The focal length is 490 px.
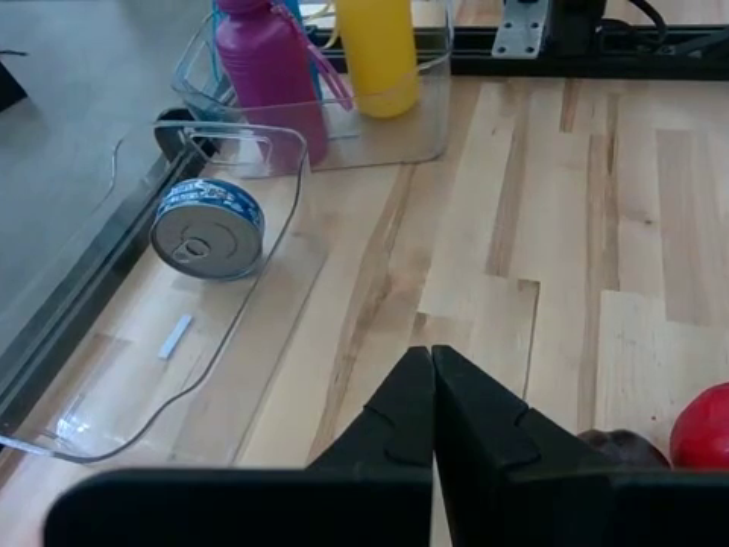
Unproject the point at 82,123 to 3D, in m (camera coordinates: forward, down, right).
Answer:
(2.384, -0.709, -1.333)

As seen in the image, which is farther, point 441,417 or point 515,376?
point 515,376

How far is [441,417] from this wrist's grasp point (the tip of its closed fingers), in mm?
24

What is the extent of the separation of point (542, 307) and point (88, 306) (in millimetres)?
373

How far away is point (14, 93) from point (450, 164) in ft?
9.73

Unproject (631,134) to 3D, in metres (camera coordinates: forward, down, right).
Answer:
(0.452, -0.131, 0.252)

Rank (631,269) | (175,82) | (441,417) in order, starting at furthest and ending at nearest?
(175,82), (631,269), (441,417)

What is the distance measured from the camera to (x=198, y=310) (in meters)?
0.42

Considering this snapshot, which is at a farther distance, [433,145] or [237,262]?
[433,145]

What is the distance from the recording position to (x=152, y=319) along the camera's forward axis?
1.379 ft

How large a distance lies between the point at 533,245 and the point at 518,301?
0.06m

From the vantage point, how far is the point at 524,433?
6.6 centimetres

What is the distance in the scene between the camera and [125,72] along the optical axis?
262.5cm

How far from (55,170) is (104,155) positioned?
0.22 meters

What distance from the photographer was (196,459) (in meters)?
0.34

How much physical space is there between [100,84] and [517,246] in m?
2.81

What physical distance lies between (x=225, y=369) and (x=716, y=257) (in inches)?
14.96

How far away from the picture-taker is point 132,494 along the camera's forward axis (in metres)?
0.04

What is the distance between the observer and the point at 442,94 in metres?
0.44

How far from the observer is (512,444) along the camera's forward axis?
0.207 feet

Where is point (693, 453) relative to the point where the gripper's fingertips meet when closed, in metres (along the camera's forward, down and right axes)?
(0.135, 0.073, 0.155)

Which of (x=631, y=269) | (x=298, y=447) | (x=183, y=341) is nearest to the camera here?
(x=298, y=447)

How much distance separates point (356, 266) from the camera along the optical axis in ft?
1.36

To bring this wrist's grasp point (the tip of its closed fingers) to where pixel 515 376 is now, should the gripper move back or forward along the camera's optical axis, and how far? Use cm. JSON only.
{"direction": "forward", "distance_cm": 22.1}

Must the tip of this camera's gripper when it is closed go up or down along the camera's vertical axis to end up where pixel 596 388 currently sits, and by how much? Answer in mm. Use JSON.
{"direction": "down", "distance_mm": 55}

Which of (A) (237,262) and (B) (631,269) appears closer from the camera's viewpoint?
(B) (631,269)

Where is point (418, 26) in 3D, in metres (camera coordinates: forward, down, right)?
(0.622, -0.313, 0.069)
